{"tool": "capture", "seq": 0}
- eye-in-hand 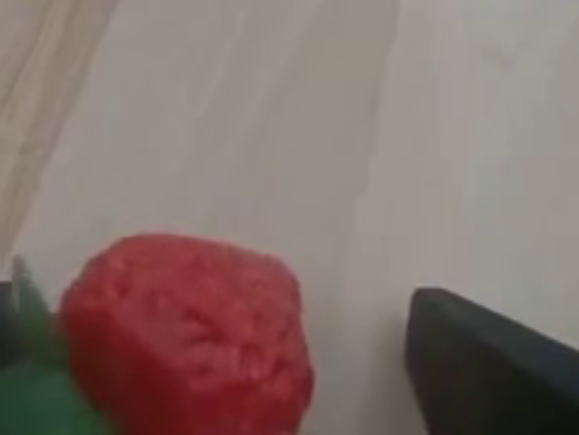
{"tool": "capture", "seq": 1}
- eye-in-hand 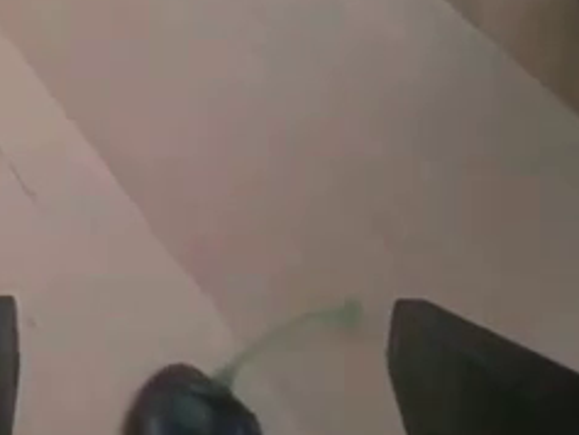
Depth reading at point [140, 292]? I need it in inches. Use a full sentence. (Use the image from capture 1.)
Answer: The camera is separated from point [140, 292] by 7.0 inches.
